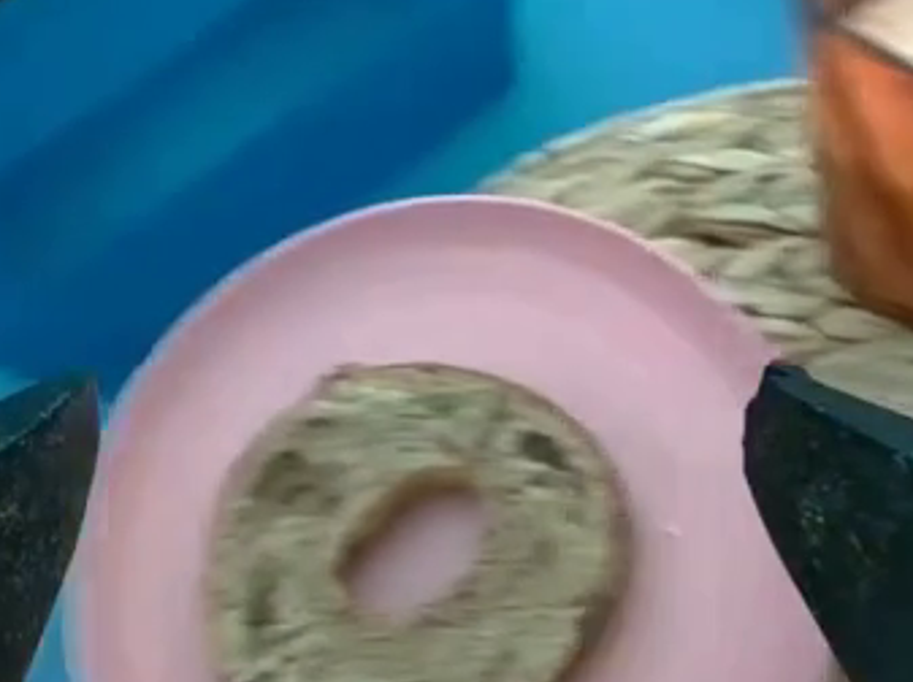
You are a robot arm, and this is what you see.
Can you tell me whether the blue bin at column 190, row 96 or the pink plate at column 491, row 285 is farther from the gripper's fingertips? blue bin
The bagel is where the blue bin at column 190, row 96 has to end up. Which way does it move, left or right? right
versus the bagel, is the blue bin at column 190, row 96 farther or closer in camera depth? farther
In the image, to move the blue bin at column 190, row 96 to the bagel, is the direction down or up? down
